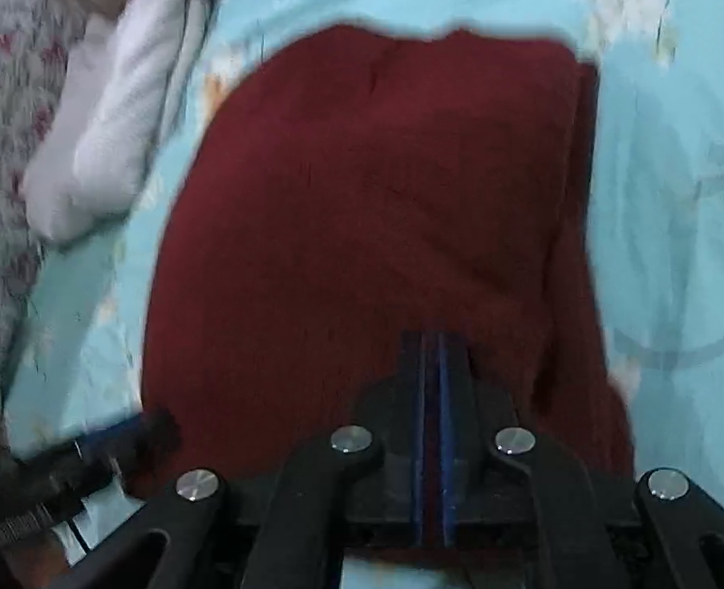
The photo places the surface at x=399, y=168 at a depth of 0.17 meters.
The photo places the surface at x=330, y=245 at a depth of 0.17 meters.
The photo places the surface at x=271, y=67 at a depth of 0.26 meters.
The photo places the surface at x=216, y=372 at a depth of 0.18 meters.
